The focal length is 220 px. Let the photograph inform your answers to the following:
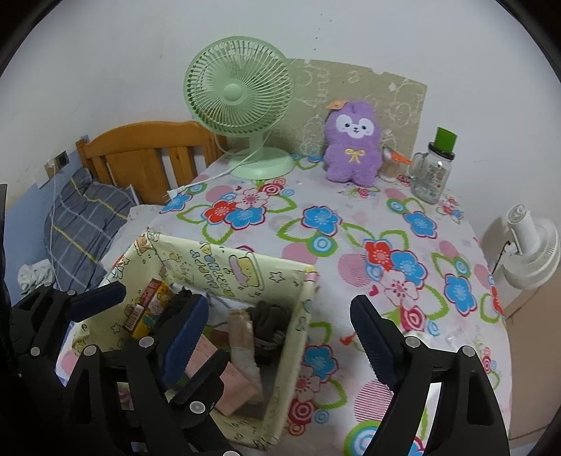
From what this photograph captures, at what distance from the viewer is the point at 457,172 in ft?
1.549

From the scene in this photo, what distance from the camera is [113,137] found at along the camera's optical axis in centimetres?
65.2

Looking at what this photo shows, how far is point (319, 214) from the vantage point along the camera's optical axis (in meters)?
0.396

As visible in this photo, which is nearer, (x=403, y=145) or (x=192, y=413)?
(x=192, y=413)

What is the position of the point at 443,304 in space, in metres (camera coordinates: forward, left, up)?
(0.250, -0.253, -0.098)

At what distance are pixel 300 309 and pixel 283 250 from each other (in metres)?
0.177

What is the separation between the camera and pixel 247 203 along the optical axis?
0.422 m

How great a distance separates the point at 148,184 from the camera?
31.33 inches

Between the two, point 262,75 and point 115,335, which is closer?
point 115,335

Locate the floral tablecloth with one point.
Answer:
[351,224]

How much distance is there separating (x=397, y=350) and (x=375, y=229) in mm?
333

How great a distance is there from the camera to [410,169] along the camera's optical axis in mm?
473

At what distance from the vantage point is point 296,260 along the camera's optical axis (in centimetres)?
31.9

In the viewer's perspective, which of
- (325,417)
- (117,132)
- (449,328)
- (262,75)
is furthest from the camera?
(117,132)

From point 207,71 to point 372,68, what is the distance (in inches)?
15.65

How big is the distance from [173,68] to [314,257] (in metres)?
0.706

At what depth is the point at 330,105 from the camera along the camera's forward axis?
45.9 centimetres

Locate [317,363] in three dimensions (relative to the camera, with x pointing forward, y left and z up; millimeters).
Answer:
(212, -43, -138)
